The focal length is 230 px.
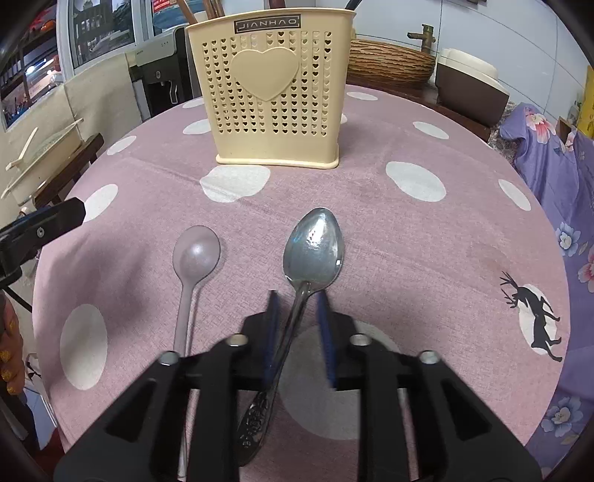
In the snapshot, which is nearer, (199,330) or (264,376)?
(264,376)

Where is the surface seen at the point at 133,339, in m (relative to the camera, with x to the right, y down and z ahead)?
(-0.106, 0.065, 0.108)

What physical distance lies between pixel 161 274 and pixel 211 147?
18.5 centimetres

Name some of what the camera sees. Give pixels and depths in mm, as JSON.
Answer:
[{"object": "large metal spoon", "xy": [313, 248], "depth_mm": 133}, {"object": "cream perforated utensil holder", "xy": [274, 92], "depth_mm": 163}, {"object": "smaller matte spoon", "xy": [196, 252], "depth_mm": 138}, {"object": "woven basket", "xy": [389, 63], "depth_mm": 477}]

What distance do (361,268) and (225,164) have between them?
0.573 feet

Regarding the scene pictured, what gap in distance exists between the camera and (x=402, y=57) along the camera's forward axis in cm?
44.9

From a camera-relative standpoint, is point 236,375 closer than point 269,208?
Yes

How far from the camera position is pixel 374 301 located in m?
0.129

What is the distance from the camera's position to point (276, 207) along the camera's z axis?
18.1 centimetres

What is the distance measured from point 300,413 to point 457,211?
0.695 feet

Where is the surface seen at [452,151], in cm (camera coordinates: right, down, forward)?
(23.3, -13.2, 26.7)

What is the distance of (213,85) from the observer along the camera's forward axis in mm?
160

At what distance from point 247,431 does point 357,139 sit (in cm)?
30.5

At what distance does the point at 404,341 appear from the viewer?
0.366 feet

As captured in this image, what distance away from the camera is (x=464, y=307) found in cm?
12.1

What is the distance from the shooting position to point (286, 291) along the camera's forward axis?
0.135 m

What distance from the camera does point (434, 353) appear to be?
0.210ft

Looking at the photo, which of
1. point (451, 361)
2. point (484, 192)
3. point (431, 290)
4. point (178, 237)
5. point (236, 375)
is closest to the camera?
point (236, 375)
